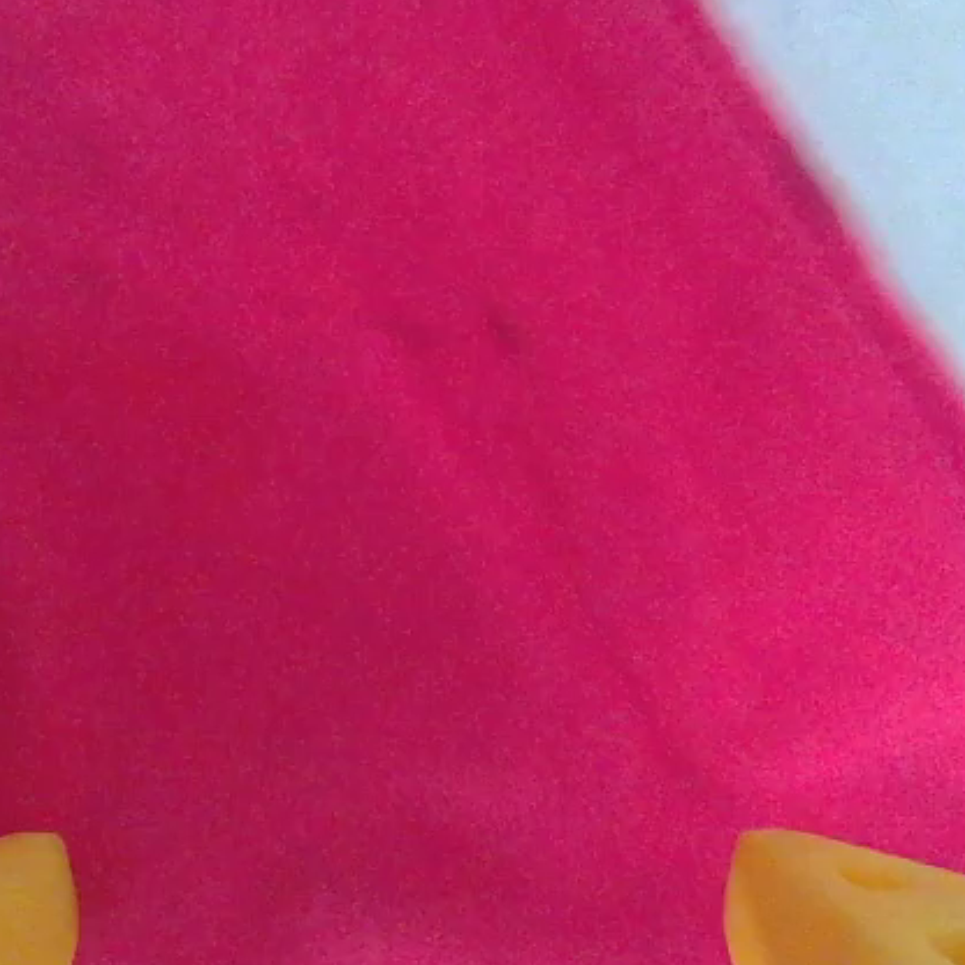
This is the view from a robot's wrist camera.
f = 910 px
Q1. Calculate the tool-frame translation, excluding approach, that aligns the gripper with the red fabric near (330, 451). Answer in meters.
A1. Move the gripper 0.008 m left and 0.035 m up.

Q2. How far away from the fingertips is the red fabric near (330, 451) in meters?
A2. Estimated at 0.047 m.

